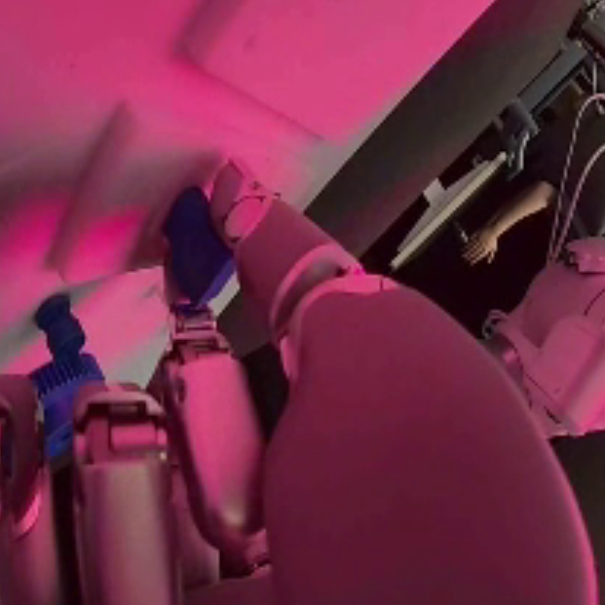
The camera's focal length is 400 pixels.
1. The spot at pixel (521, 132) or the spot at pixel (27, 77): which one is nearer the camera?
the spot at pixel (27, 77)
2. Find the depth of the spot at pixel (387, 97). Round it.
19cm
3. The spot at pixel (147, 132) to the spot at pixel (162, 185), how far? Round it.
2cm
